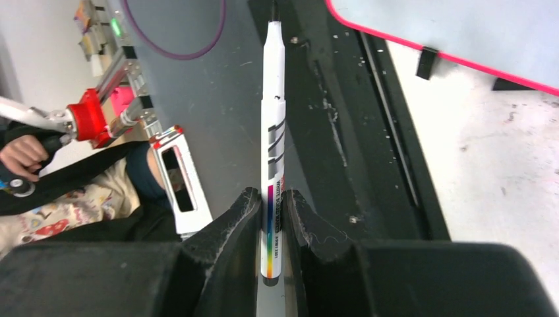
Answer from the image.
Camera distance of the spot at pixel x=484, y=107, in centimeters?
25.2 centimeters

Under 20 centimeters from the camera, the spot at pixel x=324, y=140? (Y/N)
N

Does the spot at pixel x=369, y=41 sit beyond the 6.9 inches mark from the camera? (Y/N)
Y

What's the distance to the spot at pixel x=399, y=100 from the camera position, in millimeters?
301 millimeters

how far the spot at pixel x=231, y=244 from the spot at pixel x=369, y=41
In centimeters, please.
29.9 centimeters

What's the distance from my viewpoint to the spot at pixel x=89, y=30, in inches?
74.2 inches

